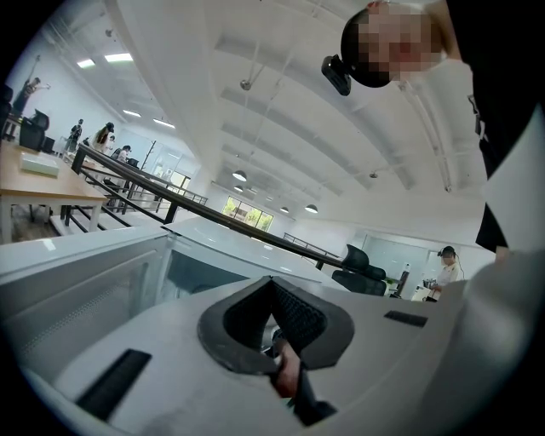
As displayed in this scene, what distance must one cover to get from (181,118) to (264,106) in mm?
2041

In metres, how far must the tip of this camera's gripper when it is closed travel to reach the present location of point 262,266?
0.140

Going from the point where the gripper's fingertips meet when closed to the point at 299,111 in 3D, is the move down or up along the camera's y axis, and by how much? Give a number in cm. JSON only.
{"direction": "up", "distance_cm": 250.8}

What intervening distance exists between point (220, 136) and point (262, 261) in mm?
5311

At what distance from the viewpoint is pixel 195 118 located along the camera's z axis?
2.615m

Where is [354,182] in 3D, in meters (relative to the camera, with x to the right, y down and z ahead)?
(2.834, -1.173, 3.902)

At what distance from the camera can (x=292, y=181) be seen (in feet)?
17.283

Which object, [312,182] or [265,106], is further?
[312,182]

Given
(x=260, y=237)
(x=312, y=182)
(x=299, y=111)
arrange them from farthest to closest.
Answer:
(x=312, y=182) > (x=299, y=111) > (x=260, y=237)

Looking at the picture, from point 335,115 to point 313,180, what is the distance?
286.1cm

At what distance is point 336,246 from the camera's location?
14.914ft

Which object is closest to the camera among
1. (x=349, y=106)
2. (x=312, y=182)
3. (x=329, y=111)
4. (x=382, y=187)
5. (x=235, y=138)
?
(x=349, y=106)

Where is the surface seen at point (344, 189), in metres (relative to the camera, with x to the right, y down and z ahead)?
(2.818, -1.065, 4.572)

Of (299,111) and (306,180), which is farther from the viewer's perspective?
(306,180)

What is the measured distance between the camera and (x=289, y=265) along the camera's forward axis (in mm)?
326

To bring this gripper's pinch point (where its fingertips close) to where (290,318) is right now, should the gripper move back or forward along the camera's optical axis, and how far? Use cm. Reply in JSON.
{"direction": "back", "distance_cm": 3.2}

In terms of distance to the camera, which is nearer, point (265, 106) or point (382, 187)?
point (265, 106)

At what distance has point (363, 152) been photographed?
105.19 inches

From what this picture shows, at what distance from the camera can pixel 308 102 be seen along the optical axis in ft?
6.968

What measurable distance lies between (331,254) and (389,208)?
8.401 ft

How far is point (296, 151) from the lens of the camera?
12.544 feet

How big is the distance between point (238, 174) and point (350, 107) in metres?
3.462

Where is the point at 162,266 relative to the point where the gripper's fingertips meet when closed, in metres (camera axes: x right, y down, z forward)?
(-0.203, 0.036, 0.070)

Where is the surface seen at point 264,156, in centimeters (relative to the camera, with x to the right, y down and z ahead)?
(-27.8, -225.8, 452.9)

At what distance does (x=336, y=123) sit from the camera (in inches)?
90.56

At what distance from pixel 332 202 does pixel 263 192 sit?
3.061 metres

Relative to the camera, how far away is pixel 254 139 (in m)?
3.959
